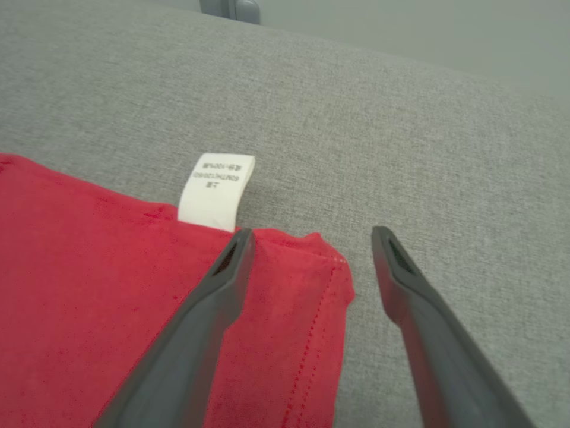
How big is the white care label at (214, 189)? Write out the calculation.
Physical size ≈ 3.2 cm
Endpoints: (203, 225), (226, 153)
Size in pixels = √((226 - 203)² + (225 - 153)²) = 76 px
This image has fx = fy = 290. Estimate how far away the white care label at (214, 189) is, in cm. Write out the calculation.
Depth = focal length · physical size / size in pixels = 290 · 3.2 / 76 = 12.2 cm
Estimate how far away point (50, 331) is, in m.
0.104
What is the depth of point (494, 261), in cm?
14.6
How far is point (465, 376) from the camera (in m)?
0.057
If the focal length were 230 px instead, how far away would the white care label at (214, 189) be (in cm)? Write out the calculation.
Depth = focal length · physical size / size in pixels = 230 · 3.2 / 76 = 9.7 cm
